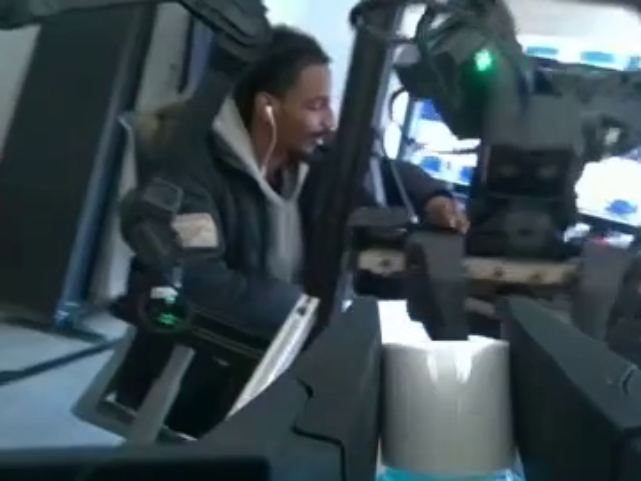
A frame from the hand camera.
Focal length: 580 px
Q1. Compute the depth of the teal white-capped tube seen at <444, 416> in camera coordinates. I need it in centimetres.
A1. 8.4 cm

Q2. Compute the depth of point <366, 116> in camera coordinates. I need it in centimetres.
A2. 56.5 cm

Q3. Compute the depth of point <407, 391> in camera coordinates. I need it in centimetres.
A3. 8.6 cm

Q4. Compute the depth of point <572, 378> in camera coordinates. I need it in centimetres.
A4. 6.8 cm

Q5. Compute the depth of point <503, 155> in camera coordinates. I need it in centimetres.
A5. 26.7 cm

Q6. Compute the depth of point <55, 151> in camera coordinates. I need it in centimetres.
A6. 263.6 cm

